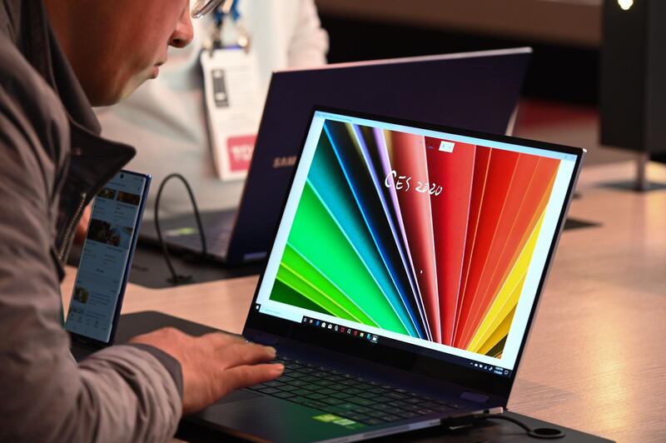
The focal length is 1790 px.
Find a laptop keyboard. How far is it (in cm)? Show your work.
Pixel: (350, 395)
Edge pixels: (248, 388), (461, 408)
Apparent size = √((461 - 248)² + (408 - 388)²) = 214 px
Actual size ≈ 16.9 cm
Depth = focal length × actual size / apparent size = 1790 × 16.9 / 214 = 141.4 cm
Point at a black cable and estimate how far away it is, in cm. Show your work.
Pixel: (162, 243)
Edge pixels: (175, 172), (179, 284)
Apparent size = √((179 - 175)² + (284 - 172)²) = 112 px
Actual size ≈ 11.4 cm
Depth = focal length × actual size / apparent size = 1790 × 11.4 / 112 = 182.2 cm
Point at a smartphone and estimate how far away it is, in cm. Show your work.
Pixel: (106, 260)
Edge pixels: (85, 346), (130, 171)
Apparent size = √((130 - 85)² + (346 - 171)²) = 181 px
Actual size ≈ 15.8 cm
Depth = focal length × actual size / apparent size = 1790 × 15.8 / 181 = 156.3 cm
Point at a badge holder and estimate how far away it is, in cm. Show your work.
Pixel: (231, 101)
Edge pixels: (228, 14), (235, 179)
Apparent size = √((235 - 228)² + (179 - 14)²) = 165 px
Actual size ≈ 21.0 cm
Depth = focal length × actual size / apparent size = 1790 × 21.0 / 165 = 227.8 cm
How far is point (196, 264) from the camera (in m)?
1.91
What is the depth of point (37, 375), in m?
1.18
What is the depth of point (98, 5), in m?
1.26
